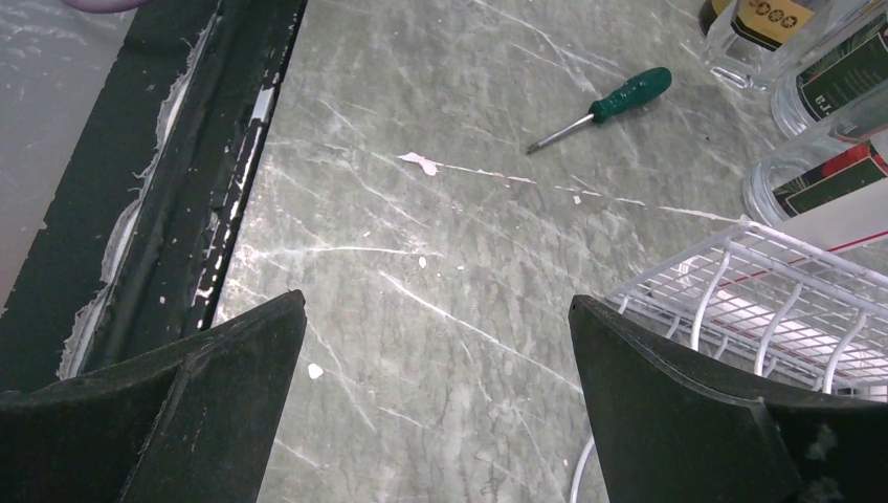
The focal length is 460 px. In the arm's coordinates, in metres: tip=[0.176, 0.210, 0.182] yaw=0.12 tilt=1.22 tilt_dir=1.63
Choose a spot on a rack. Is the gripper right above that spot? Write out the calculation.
Rack: pixel (750, 298)
Spot straight below the gripper: (399, 361)
Offset right in the picture: about 0.225 m
Offset up in the picture: about 0.039 m
Picture right, in the arm's axes = (cos(yaw), sin(yaw)) = (cos(0.12), sin(0.12)) = (0.993, 0.120)
Picture up, in the arm's axes = (-sin(yaw), cos(yaw)) = (-0.120, 0.993)
Move = offset right * picture right + offset up * picture up = 0.225 * (0.993, 0.120) + 0.039 * (-0.120, 0.993) = (0.219, 0.066) m
Goal = tip + move = (0.176, 0.210) + (0.219, 0.066) = (0.395, 0.276) m
Distance to move = sqrt(0.219^2 + 0.066^2) = 0.229 m
Lined up (within 0.02 m)? 0.229 >= 0.02, so no
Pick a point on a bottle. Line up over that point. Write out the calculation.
Bottle: pixel (843, 70)
Spot straight below the gripper: (399, 361)
Offset right in the picture: about 0.360 m
Offset up in the picture: about 0.242 m
Picture right, in the arm's axes = (cos(yaw), sin(yaw)) = (cos(0.12), sin(0.12)) = (0.993, 0.120)
Picture up, in the arm's axes = (-sin(yaw), cos(yaw)) = (-0.120, 0.993)
Move = offset right * picture right + offset up * picture up = 0.360 * (0.993, 0.120) + 0.242 * (-0.120, 0.993) = (0.328, 0.284) m
Goal = tip + move = (0.176, 0.210) + (0.328, 0.284) = (0.504, 0.494) m
Distance to move = sqrt(0.328^2 + 0.284^2) = 0.434 m
Lined up before the move (within 0.02 m)? 0.434 >= 0.02, so no
